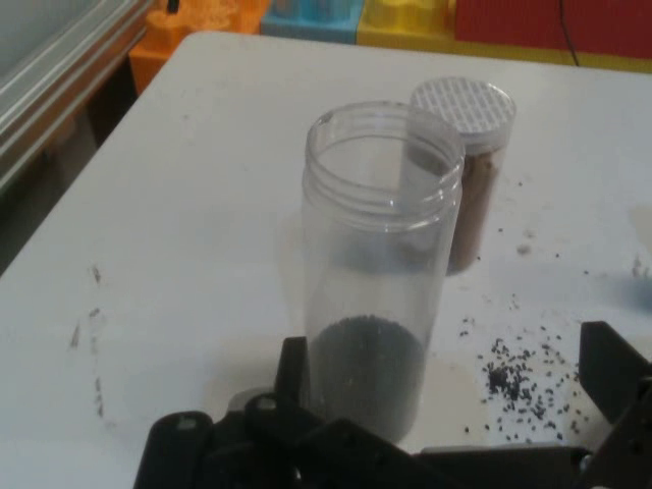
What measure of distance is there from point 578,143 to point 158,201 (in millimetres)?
368

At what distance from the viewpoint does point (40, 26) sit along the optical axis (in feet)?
2.459

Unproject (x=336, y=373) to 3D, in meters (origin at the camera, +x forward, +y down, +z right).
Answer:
(0.287, 0.061, 0.003)

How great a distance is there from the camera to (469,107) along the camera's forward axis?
0.370 meters

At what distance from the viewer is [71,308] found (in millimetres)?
396

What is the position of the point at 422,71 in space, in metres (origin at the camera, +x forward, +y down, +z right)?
(0.641, -0.178, 0.096)

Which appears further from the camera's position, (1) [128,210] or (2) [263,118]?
(2) [263,118]

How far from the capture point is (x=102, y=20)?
80.0cm

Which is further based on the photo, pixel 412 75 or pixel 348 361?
pixel 412 75

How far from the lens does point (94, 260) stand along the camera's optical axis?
1.405 feet

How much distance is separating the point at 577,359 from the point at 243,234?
0.786ft

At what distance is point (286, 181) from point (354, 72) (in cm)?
19.3

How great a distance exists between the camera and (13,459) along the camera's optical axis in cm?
32.0

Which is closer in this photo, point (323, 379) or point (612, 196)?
point (323, 379)

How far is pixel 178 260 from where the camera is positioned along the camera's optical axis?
43.2cm

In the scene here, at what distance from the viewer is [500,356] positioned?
15.04 inches

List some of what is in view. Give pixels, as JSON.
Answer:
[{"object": "clear jar", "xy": [377, 266]}]

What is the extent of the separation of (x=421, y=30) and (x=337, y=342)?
749mm
